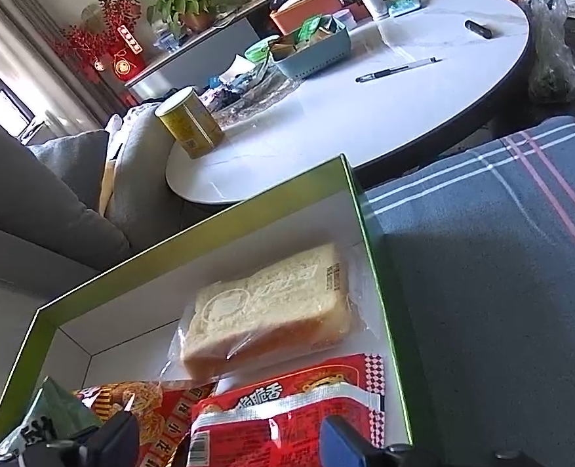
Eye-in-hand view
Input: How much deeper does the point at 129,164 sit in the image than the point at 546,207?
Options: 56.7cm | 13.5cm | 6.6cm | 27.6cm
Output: 56.7cm
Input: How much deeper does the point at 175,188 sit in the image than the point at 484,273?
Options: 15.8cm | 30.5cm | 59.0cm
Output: 59.0cm
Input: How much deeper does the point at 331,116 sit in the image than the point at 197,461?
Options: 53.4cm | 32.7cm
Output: 53.4cm
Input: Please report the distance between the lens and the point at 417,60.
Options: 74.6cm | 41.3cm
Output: 74.6cm
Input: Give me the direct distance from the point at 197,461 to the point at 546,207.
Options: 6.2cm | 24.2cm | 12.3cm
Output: 24.2cm
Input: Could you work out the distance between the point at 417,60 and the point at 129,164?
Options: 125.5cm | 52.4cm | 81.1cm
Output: 52.4cm
